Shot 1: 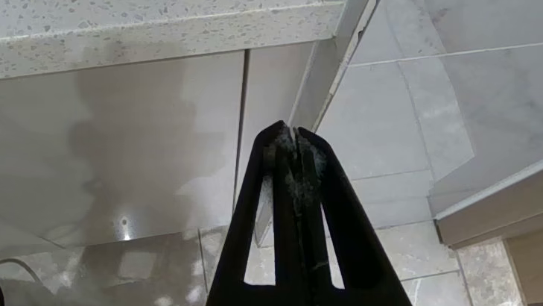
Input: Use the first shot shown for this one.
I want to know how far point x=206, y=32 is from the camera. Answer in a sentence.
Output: The camera is separated from point x=206, y=32 by 28.5cm.
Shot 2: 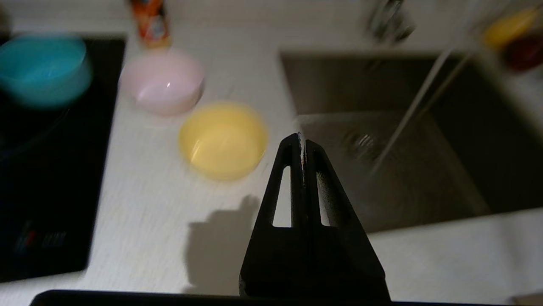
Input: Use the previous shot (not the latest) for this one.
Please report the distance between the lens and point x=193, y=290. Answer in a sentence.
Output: The estimated depth of point x=193, y=290 from the camera is 99.3cm.
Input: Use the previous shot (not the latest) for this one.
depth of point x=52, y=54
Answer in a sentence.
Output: From where the picture was taken, point x=52, y=54 is about 27.9cm away.
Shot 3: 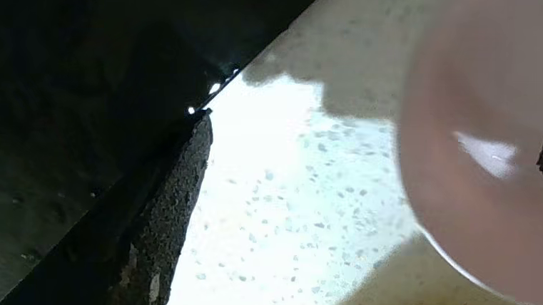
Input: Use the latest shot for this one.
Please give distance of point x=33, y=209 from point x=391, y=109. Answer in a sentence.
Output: distance from point x=33, y=209 to point x=391, y=109 is roughly 15.4cm
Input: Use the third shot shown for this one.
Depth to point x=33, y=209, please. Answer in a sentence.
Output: The estimated depth of point x=33, y=209 from the camera is 20.8cm.
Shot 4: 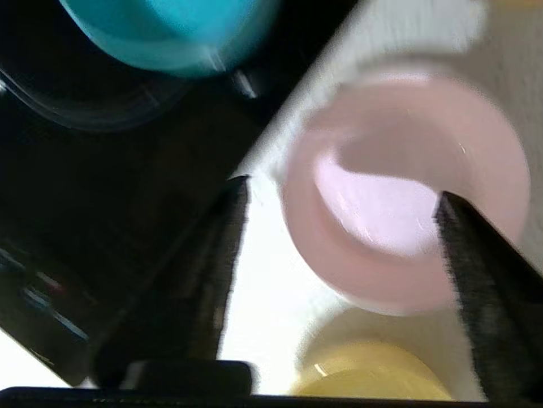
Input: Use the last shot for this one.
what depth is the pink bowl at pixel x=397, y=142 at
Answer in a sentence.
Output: Looking through the camera, the pink bowl at pixel x=397, y=142 is about 20.3cm away.
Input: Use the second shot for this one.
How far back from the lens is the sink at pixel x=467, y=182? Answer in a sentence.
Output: The sink at pixel x=467, y=182 sits 67.3cm from the camera.
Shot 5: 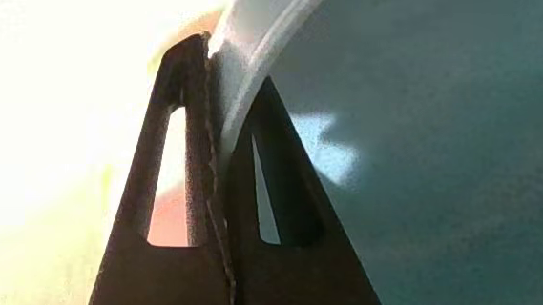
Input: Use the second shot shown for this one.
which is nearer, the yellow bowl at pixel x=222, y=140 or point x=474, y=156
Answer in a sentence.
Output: For the yellow bowl at pixel x=222, y=140 versus point x=474, y=156, closer to the camera is the yellow bowl at pixel x=222, y=140.
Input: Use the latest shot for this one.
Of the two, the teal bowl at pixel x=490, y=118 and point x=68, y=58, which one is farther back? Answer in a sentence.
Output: Of the teal bowl at pixel x=490, y=118 and point x=68, y=58, the camera is farther from point x=68, y=58.
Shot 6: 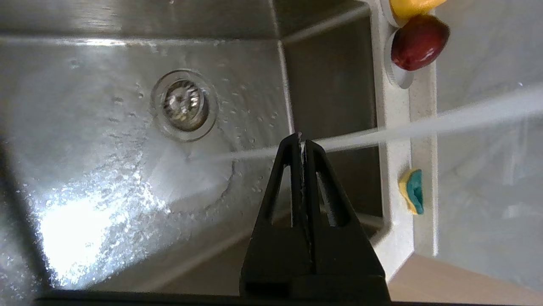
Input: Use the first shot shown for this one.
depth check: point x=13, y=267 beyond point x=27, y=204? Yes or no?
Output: yes
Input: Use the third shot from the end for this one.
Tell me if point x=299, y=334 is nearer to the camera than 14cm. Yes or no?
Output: no
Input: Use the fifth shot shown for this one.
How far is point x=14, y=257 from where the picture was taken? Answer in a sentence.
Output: The distance between the lens and point x=14, y=257 is 30.3cm.
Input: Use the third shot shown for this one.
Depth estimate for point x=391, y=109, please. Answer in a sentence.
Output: The distance from the camera to point x=391, y=109 is 16.6cm.
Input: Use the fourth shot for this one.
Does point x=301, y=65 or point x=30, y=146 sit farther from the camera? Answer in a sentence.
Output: Of point x=301, y=65 and point x=30, y=146, the more remote from the camera is point x=30, y=146.
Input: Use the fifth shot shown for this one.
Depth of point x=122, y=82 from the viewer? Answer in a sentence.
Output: Along the camera's viewing axis, point x=122, y=82 is 27.1cm out.
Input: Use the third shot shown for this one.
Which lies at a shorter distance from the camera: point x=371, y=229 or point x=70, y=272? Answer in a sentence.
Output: When point x=371, y=229 and point x=70, y=272 are compared by distance to the camera, the closer is point x=70, y=272.
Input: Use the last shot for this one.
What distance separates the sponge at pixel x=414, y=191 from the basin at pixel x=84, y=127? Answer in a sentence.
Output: Taking depth into account, the sponge at pixel x=414, y=191 and the basin at pixel x=84, y=127 are 57.2cm apart.
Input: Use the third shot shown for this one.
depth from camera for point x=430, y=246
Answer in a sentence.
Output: The estimated depth of point x=430, y=246 from the camera is 18.3cm.
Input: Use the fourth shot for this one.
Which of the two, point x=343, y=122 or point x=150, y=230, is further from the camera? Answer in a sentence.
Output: Of point x=343, y=122 and point x=150, y=230, the one with the larger depth is point x=150, y=230.
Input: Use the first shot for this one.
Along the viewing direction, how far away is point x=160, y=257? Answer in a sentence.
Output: Measured from the camera, point x=160, y=257 is 99.7cm away.
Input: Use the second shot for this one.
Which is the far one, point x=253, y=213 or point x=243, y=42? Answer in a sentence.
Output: Of the two, point x=253, y=213 and point x=243, y=42, the farther is point x=243, y=42.
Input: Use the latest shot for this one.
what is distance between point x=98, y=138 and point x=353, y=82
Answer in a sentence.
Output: The real-world distance between point x=98, y=138 and point x=353, y=82 is approximately 41.8cm.
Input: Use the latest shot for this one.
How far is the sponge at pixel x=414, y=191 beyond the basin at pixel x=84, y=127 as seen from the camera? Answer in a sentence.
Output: Along the optical axis, the sponge at pixel x=414, y=191 is offset behind the basin at pixel x=84, y=127 by 19.2cm.
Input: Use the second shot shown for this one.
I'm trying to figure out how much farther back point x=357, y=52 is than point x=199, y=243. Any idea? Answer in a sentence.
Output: Compared with point x=199, y=243, point x=357, y=52 is farther from the lens by 28.2cm.
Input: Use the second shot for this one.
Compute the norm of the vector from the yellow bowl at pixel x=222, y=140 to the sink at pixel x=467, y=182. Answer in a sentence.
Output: The estimated distance from the sink at pixel x=467, y=182 to the yellow bowl at pixel x=222, y=140 is 62.0cm.
